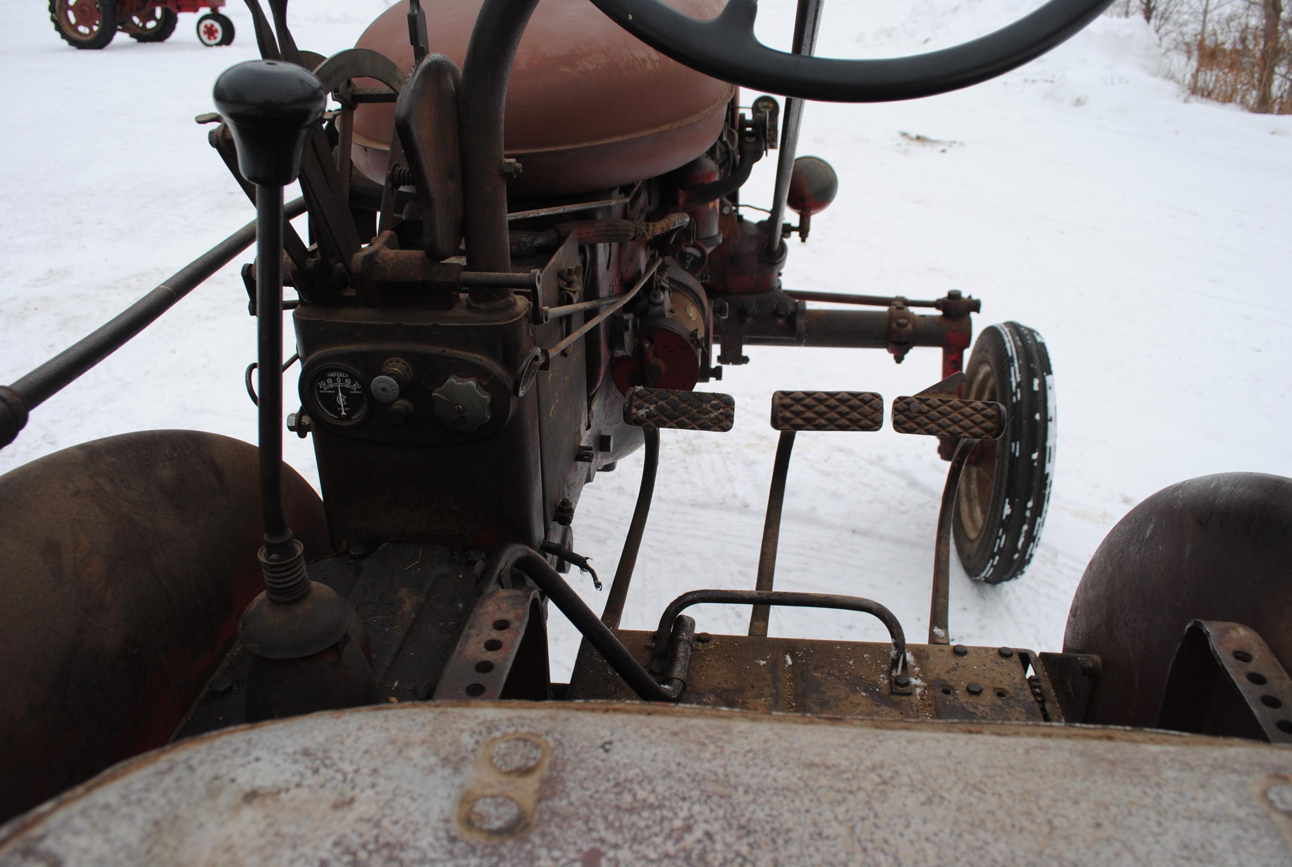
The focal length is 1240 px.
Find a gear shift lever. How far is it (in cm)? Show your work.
Location: (291, 593)
Opposite edges: (260, 61), (301, 712)
Size in pixels = sqrt((301 - 260)^2 + (712 - 61)^2) = 652 px
Physical size ≈ 36.7 cm
Distance = focal length * physical size / size in pixels = 1240 * 36.7 / 652 = 69.8 cm
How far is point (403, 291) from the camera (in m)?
0.92
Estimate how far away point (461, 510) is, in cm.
97.5
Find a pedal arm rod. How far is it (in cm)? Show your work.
Location: (770, 534)
Opposite edges: (757, 634), (786, 431)
Size in pixels = sqrt((786 - 757)^2 + (634 - 431)^2) = 205 px
Physical size ≈ 19.6 cm
Distance = focal length * physical size / size in pixels = 1240 * 19.6 / 205 = 118.6 cm
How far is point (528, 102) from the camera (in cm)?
106.8
